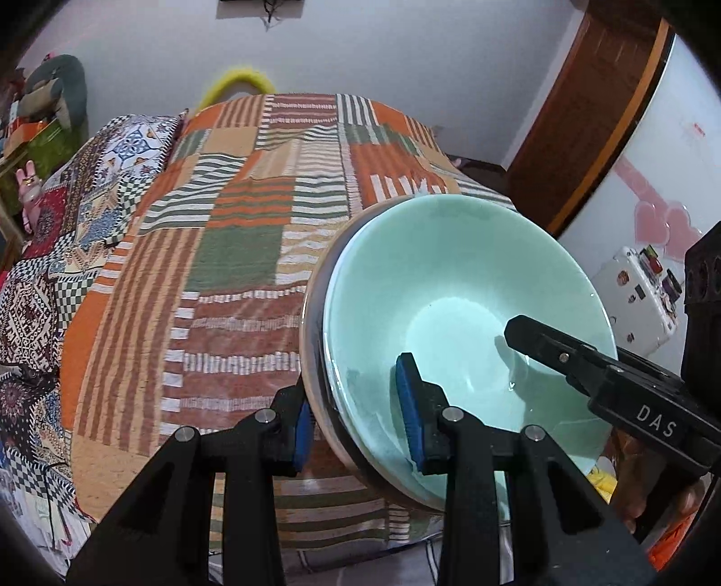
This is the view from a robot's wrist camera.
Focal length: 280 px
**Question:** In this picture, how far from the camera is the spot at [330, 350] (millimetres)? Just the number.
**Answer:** 83

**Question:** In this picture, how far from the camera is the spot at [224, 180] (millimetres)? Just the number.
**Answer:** 402

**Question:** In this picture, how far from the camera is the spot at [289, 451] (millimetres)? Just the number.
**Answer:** 66

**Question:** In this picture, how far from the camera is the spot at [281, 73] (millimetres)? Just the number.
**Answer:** 1044

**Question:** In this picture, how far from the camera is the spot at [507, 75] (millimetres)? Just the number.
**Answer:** 1311

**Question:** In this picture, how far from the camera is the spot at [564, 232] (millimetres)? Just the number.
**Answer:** 1172

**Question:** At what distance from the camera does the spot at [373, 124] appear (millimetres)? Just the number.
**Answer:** 620

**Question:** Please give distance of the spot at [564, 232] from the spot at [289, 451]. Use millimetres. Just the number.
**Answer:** 1604

